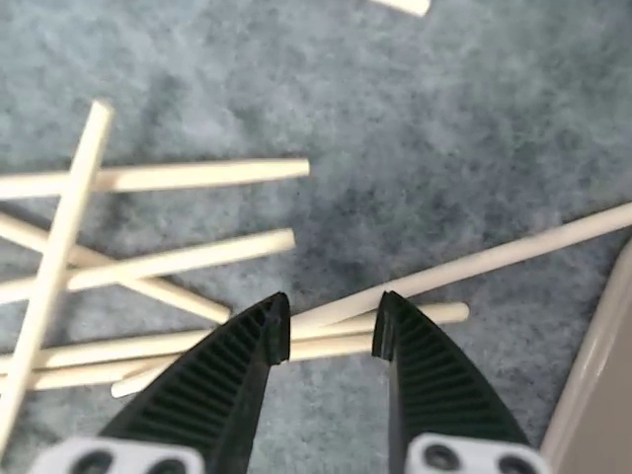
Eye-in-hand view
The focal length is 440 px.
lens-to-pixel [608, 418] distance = 5.9 inches.
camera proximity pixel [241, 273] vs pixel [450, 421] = Pixel [450, 421].
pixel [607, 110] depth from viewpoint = 4.7 inches.
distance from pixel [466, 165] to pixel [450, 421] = 2.8 inches.
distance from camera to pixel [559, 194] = 5.0 inches.
